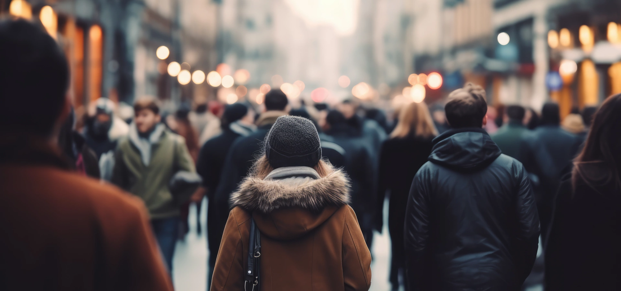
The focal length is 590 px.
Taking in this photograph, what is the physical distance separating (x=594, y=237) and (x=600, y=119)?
2.10 feet

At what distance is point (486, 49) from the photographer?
116ft

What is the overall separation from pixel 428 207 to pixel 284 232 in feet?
4.46

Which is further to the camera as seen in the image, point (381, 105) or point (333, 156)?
point (381, 105)

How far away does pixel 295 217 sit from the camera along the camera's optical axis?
271 cm

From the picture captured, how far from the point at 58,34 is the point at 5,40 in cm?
1859

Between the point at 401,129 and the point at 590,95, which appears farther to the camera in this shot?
the point at 590,95

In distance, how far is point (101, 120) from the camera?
7.48m

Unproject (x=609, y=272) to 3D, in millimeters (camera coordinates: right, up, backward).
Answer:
(1556, -661, -3062)

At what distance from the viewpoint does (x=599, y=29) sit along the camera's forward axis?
824 inches

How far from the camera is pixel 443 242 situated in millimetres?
3656

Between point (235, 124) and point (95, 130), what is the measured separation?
2143mm

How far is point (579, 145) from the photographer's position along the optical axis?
7508mm

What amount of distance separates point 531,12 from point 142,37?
1818 centimetres

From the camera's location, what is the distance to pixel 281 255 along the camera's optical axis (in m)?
2.75

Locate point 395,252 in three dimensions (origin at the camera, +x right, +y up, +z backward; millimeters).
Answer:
(927, -1171, -6422)

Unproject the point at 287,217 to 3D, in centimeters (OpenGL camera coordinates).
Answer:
(-11, -33, -271)

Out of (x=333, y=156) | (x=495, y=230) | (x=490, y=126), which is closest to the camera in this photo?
(x=495, y=230)

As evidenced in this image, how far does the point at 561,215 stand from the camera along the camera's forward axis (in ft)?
10.8

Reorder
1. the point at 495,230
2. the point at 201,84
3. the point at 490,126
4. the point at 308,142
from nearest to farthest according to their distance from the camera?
the point at 308,142, the point at 495,230, the point at 490,126, the point at 201,84

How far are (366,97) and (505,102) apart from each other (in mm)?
29643

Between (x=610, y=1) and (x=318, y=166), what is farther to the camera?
(x=610, y=1)

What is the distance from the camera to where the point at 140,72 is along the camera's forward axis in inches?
1072
